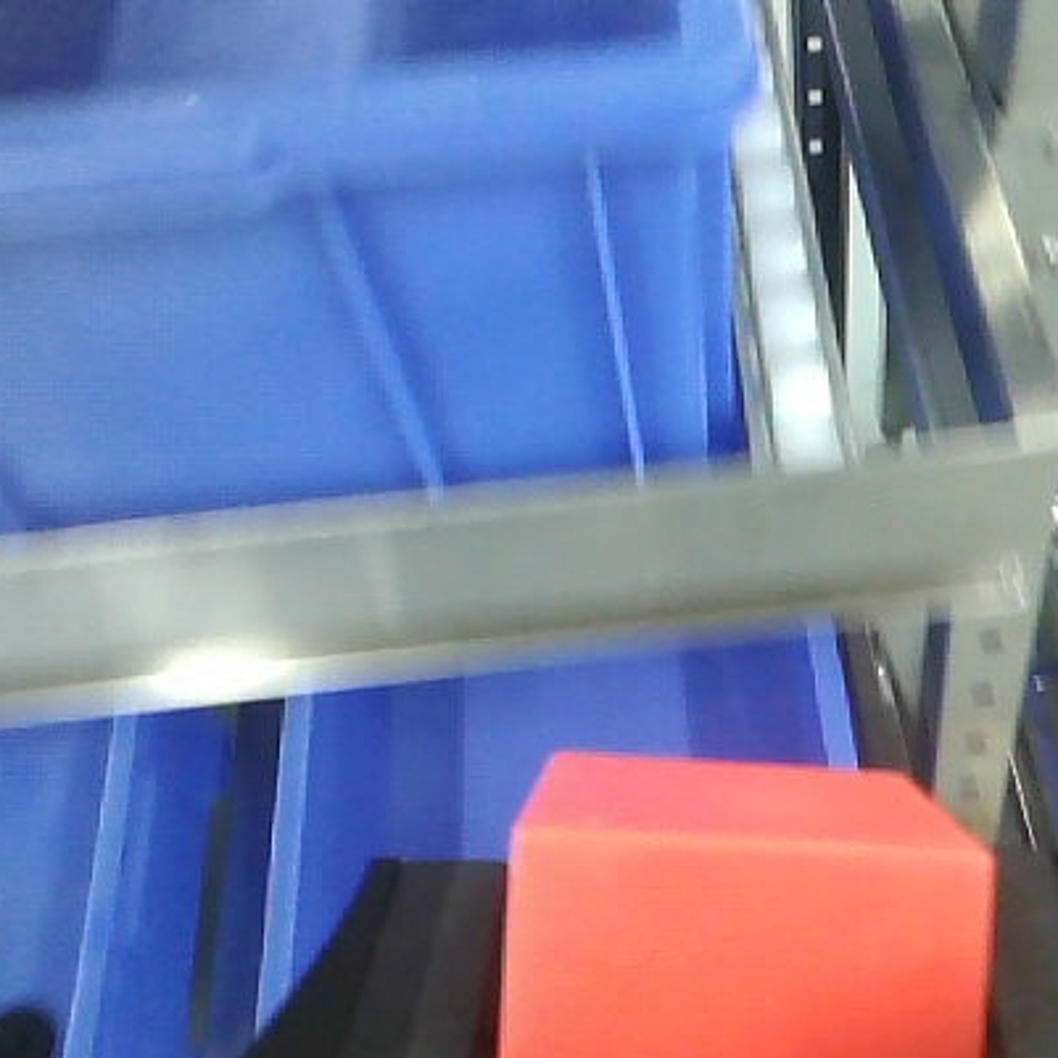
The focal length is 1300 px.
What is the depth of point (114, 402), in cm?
37.0
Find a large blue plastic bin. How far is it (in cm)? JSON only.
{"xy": [228, 251], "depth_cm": 34.8}
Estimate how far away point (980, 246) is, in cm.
50.6
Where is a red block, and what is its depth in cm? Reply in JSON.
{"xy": [750, 948], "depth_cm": 9.1}
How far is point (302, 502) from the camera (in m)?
0.403
